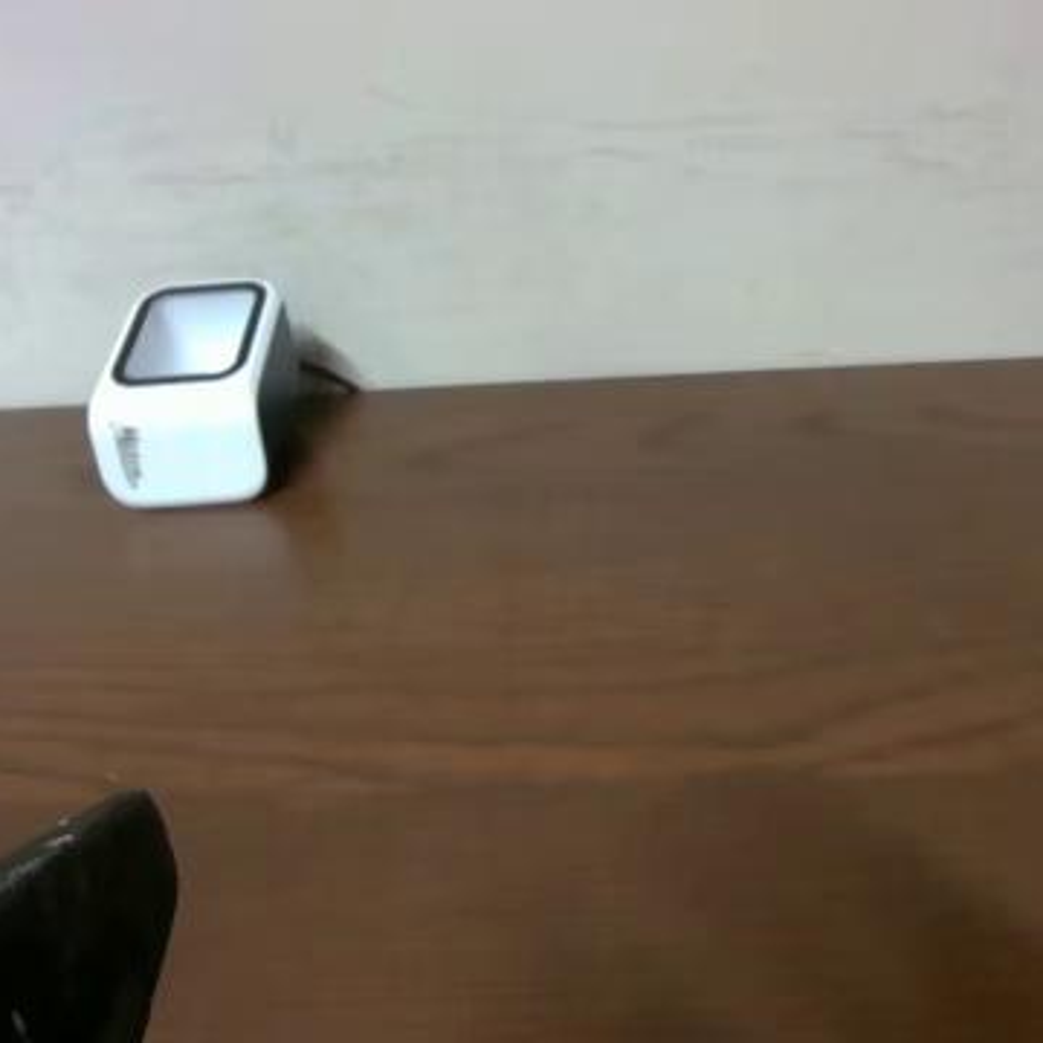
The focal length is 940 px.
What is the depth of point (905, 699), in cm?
34.7
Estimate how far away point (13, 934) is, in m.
0.07
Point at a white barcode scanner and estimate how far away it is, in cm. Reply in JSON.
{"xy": [204, 375], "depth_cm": 48.3}
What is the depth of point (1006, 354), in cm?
60.6
